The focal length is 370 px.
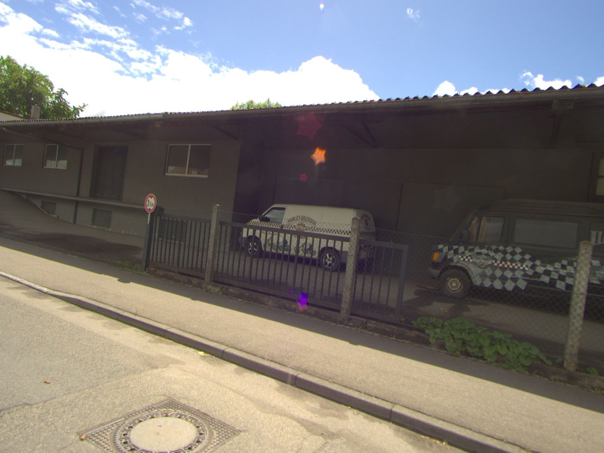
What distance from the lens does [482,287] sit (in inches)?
354

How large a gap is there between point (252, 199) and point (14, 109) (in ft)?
126

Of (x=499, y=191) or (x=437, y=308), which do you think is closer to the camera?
(x=437, y=308)

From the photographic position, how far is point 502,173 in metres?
10.8

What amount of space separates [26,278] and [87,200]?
38.3ft

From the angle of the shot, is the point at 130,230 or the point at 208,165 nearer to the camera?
the point at 208,165

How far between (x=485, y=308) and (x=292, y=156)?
348 inches

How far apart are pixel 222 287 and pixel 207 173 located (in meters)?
8.29

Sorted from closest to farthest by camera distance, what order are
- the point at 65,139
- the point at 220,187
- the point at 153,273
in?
1. the point at 153,273
2. the point at 220,187
3. the point at 65,139

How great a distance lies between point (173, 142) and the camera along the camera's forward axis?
51.4 feet

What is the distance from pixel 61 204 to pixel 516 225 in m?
21.0

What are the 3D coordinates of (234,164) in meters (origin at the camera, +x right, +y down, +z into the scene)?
(-2.49, -2.21, 13.90)

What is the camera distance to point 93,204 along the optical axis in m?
18.3

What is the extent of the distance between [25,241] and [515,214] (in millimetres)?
13949

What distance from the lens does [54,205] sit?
20126mm

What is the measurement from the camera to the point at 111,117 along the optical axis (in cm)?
1182

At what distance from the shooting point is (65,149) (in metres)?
20.0

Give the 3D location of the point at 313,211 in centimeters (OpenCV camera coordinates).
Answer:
(37, -46, 1166)

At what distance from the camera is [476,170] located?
11.2m

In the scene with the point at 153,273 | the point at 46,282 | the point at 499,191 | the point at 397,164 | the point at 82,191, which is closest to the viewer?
the point at 46,282

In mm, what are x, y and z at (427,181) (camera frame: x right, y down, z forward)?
(3961, -1367, 11862)

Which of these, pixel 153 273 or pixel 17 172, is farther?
pixel 17 172

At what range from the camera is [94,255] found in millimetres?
10390
